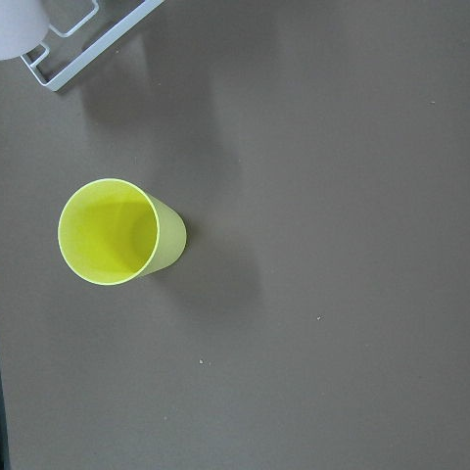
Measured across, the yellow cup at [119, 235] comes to 8.3 centimeters.
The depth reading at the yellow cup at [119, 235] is 38.1 centimeters.
